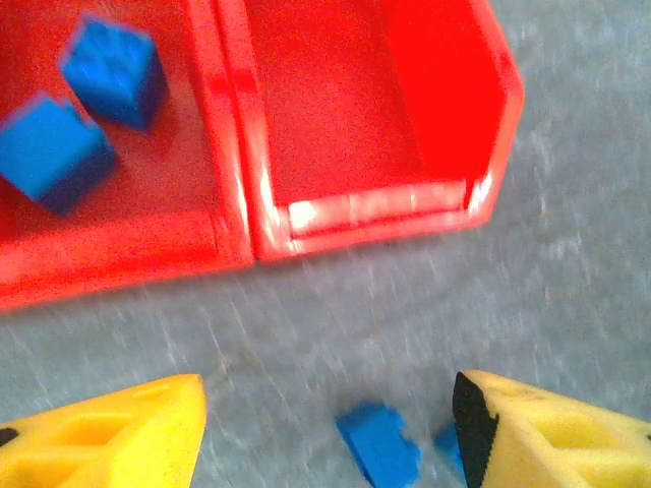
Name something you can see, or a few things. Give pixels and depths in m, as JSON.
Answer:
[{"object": "loose blue brick", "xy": [378, 445], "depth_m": 0.169}]

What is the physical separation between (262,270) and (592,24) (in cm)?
30.5

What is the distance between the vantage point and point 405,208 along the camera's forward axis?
18.9 centimetres

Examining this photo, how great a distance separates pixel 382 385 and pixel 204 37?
17.8 centimetres

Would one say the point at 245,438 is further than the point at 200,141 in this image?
No

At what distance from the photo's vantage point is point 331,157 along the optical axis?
23.0 cm

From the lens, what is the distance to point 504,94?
0.550 ft

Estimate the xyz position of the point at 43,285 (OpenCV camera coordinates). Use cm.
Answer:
(-11.1, 1.6, 15.8)

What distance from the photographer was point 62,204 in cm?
18.8

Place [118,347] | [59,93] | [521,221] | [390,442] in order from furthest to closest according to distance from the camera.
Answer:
[521,221] > [59,93] > [118,347] > [390,442]

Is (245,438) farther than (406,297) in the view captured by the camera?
No

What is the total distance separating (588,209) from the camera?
0.254 meters

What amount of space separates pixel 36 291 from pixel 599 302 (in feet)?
0.964

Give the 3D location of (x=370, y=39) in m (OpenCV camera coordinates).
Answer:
(0.032, -0.132, 0.254)

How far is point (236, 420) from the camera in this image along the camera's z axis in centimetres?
19.1

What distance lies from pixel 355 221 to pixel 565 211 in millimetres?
153

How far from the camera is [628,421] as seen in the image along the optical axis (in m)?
0.066

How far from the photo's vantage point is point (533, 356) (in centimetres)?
22.3
